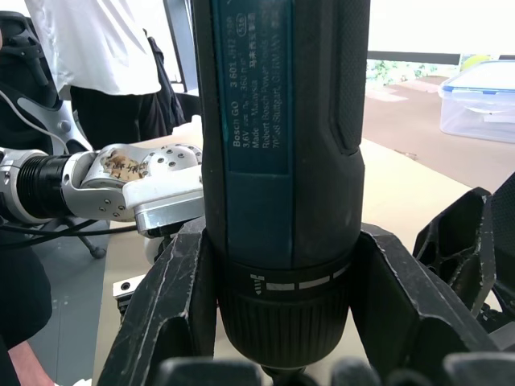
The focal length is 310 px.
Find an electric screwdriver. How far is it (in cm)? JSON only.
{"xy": [282, 63], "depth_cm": 5.7}
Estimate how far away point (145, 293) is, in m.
0.06
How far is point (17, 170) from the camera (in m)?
0.26
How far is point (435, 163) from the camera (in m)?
0.38
